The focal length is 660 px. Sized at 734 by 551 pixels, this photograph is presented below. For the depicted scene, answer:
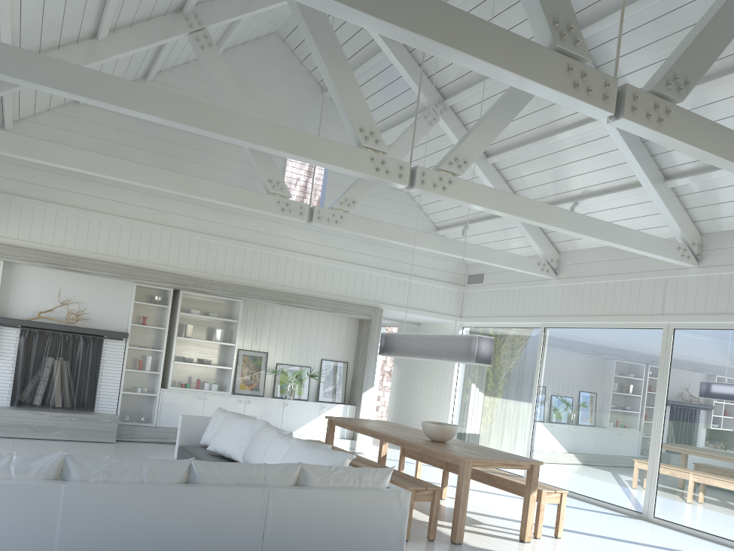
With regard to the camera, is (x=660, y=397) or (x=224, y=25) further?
(x=224, y=25)

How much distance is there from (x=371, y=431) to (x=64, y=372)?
14.6 feet

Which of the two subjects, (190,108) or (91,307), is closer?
(190,108)

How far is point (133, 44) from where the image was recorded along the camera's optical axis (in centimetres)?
730

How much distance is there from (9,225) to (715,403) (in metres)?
8.85

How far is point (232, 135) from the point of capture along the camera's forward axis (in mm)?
5322

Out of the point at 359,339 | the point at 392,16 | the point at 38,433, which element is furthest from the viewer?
the point at 359,339

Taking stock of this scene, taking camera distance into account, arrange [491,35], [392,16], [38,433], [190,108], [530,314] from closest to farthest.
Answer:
[392,16], [491,35], [190,108], [38,433], [530,314]

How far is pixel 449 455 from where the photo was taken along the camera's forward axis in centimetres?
580

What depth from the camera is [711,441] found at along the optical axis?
7293 mm

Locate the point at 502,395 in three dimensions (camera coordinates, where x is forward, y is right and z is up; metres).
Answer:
(10.59, 2.19, -1.94)

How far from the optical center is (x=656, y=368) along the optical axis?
8111 millimetres

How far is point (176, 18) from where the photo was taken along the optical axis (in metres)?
7.53

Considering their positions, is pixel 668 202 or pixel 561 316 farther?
pixel 561 316

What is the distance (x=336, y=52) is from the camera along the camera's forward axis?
228 inches

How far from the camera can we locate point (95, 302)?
30.0ft

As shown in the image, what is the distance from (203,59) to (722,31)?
523 cm

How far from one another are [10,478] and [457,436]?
28.8ft

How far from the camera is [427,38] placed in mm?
3410

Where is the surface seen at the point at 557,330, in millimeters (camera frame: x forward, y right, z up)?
(9736, 2803, -816)

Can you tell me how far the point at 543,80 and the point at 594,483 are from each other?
21.3 feet

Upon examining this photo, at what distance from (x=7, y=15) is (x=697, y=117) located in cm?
526

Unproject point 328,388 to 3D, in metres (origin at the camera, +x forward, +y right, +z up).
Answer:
(10.91, -0.64, -1.87)
